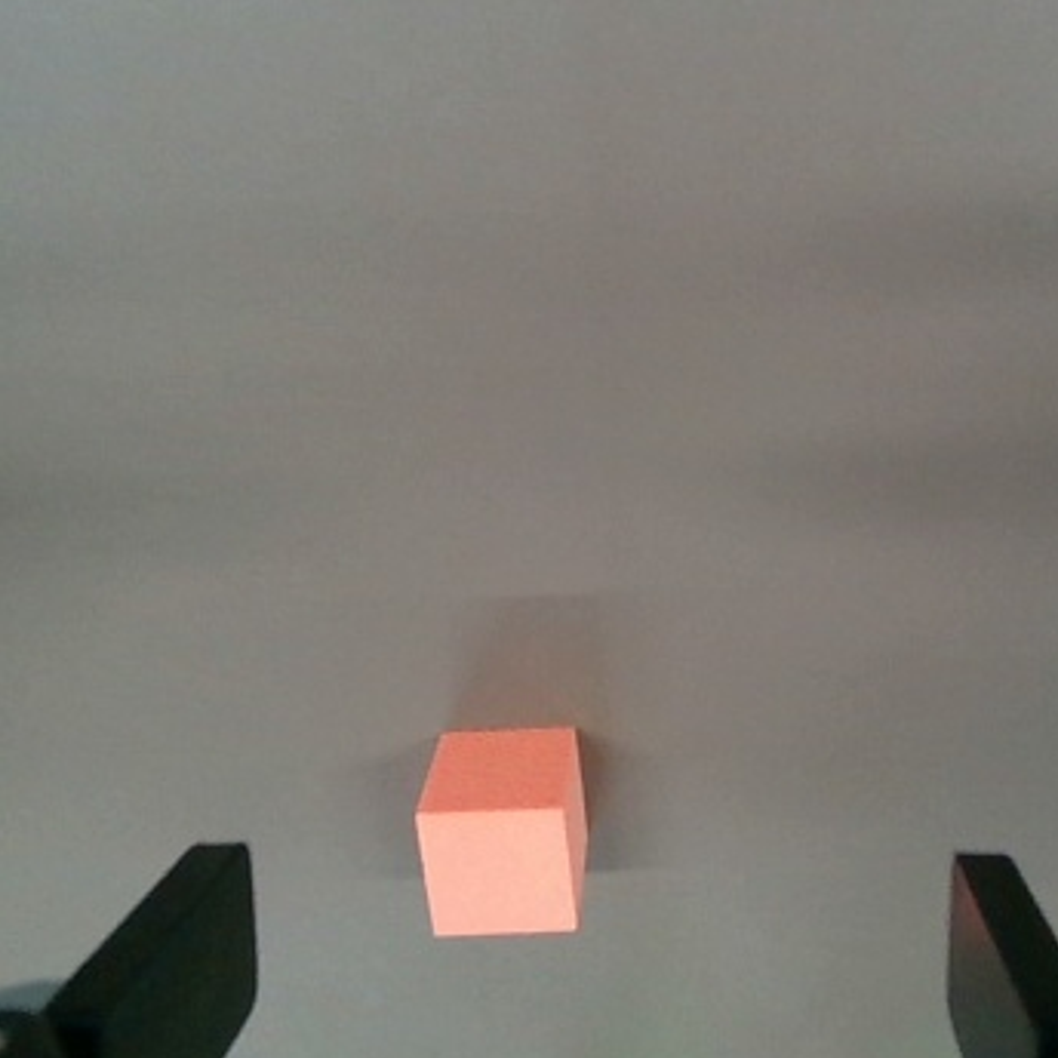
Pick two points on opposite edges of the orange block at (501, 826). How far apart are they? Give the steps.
True span ≈ 8.4 cm
Opposite edges: (498, 730), (505, 933)
Apparent span = √((505 − 498)² + (933 − 730)²) = 203 px
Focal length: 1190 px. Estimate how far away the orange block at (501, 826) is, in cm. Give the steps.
Depth = focal length × true span / apparent span = 1190 × 8.4 / 203 = 49.2 cm
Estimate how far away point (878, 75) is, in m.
0.432
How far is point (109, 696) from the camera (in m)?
0.521
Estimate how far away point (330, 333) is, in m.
0.463
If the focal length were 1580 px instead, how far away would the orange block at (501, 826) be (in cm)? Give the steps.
Depth = focal length × true span / apparent span = 1580 × 8.4 / 203 = 65.4 cm
